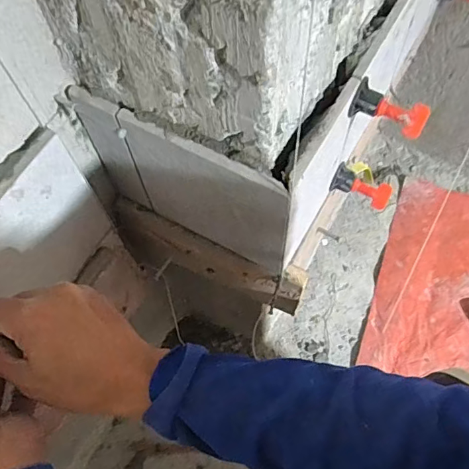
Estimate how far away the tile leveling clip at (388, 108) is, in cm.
37.9
